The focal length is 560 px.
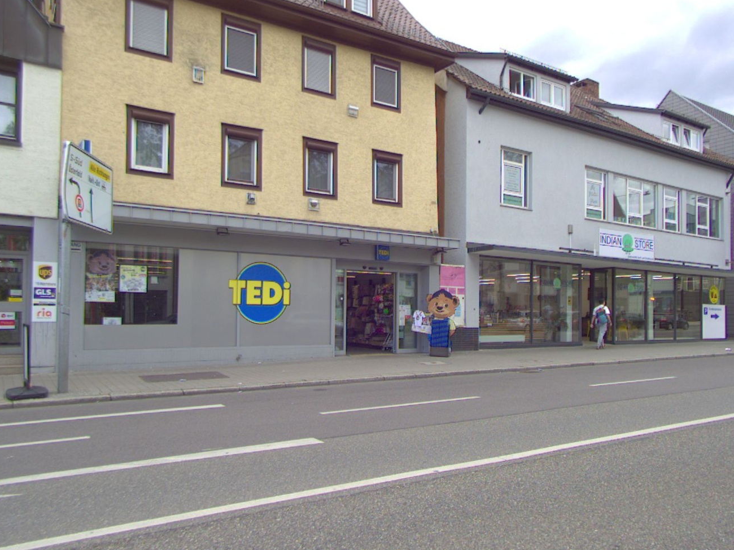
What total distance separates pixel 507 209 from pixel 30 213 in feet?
46.6

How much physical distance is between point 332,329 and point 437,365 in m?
3.49

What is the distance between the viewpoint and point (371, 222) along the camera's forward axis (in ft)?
52.6

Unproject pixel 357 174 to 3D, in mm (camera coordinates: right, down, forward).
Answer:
(-276, -2738, 15881)

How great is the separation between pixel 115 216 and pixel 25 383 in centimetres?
431

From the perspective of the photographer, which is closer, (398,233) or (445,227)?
(398,233)

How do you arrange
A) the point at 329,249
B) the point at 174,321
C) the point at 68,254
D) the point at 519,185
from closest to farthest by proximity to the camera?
the point at 68,254, the point at 174,321, the point at 329,249, the point at 519,185

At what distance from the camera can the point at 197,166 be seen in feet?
43.6

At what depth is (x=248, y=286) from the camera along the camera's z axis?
45.5ft

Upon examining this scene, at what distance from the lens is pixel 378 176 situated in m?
16.5

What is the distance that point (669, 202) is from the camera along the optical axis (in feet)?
83.1

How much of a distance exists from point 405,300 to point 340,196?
3.73m

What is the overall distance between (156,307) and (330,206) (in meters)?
5.30

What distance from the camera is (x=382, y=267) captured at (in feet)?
54.2

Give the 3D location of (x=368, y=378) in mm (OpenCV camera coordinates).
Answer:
(25, 2074, 11501)

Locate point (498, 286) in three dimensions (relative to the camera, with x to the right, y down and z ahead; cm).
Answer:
(735, 62, 3156)

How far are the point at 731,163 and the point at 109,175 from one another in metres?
27.7

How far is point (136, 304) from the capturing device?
41.1 feet

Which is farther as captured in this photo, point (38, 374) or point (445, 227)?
point (445, 227)

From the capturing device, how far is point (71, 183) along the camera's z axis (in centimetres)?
922

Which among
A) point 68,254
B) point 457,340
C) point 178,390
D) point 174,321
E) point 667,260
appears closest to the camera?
point 178,390

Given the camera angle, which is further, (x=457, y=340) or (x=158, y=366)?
(x=457, y=340)

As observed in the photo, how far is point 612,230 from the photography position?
20805 millimetres
